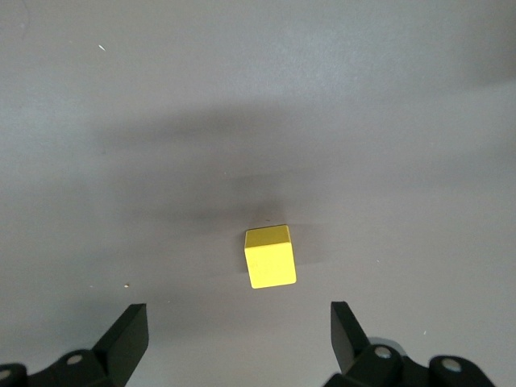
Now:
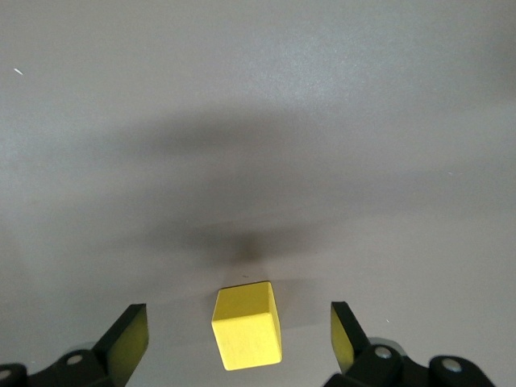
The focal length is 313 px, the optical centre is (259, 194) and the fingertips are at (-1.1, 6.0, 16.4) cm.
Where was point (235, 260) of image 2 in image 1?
[259, 207]
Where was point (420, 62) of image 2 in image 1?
[413, 55]
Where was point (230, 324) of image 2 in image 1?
[259, 250]
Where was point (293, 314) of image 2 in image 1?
[304, 252]
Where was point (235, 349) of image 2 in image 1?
[261, 270]
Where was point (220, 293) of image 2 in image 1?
[247, 233]
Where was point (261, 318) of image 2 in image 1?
[283, 245]
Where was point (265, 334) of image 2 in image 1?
[285, 259]
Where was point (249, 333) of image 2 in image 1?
[272, 258]
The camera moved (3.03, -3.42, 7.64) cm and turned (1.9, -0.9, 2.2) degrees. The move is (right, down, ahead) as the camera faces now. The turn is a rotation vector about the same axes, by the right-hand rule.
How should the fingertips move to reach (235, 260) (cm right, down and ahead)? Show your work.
In image 1: (259, 207)
Lens distortion: small
With the camera's turn undone = (259, 207) rotated by (-1.9, 0.9, -2.2) degrees = (265, 217)
Parallax in y = 217 - 260 = -43 px
Pixels from centre = 217 - 194 = 23 px
Depth = (focal length × move down - pixels from centre × move ahead) / parallax = (313 × (-3.42) - 23 × 7.64) / (-43) = (-1070.46 - 175.72) / (-43) = -1246.18 / (-43) = 29.0 cm
Right of the camera = (x - centre x) × depth / focal length = (235 - 259) × 29.0 / 313 = -2.2 cm
Down from the camera = (y - centre y) × depth / focal length = (260 - 194) × 29.0 / 313 = 6.1 cm
From the fingertips = (right, down, depth) - fingertips = (-2.2, 6.1, 29.0) - (-1.1, 6.0, 16.4) = (-1.1, 0.1, 12.6) cm
Between the fingers? no
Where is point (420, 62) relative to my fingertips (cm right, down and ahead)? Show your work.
In image 1: (413, 55)
Lens distortion: small
With the camera's turn undone = (413, 55) rotated by (-1.9, 0.9, -2.2) degrees = (412, 60)
Parallax in x = 412 - 420 = -8 px, too small to triangulate
Estimated depth ≈ 23.8 cm
Right of the camera ≈ 12.3 cm
Down from the camera ≈ -10.2 cm
From the fingertips = (right, down, depth) - fingertips = (12.3, -10.2, 23.8) - (-1.1, 6.0, 16.4) = (13.4, -16.2, 7.4) cm
Between the fingers? no
